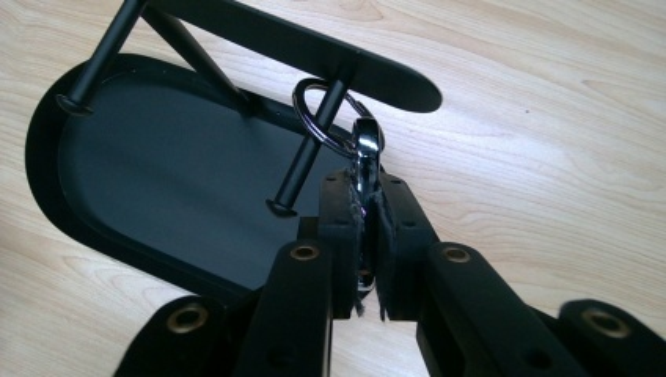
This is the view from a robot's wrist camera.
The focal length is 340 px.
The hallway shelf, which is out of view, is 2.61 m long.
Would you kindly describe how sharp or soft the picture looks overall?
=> The picture looks a little soft and grainy, though the main objects are still clear to make out.
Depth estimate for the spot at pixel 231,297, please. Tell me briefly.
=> 27.0 centimetres from the camera.
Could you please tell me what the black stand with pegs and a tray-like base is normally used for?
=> It is normally used for hanging up and holding small items such as keys or jewellery.
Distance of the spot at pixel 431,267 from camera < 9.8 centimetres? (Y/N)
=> Y
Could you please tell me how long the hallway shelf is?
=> The hallway shelf is 2.61 m long.
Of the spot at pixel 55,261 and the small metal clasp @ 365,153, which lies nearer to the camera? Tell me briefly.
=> Closer: the small metal clasp @ 365,153
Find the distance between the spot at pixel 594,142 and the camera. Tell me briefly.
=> 27.3 centimetres from the camera.
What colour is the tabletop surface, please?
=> Light beige wood tone
